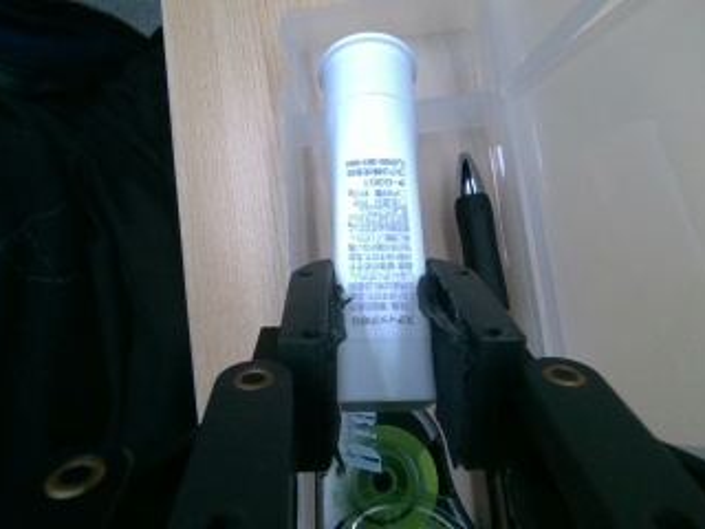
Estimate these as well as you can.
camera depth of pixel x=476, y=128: 0.17 meters
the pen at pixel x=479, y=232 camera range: 0.15 meters
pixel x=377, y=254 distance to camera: 0.10 meters
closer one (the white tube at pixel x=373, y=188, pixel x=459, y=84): The white tube at pixel x=373, y=188
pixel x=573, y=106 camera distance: 0.17 meters
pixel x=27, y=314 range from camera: 0.17 meters
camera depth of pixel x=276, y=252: 0.17 meters
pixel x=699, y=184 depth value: 0.16 meters
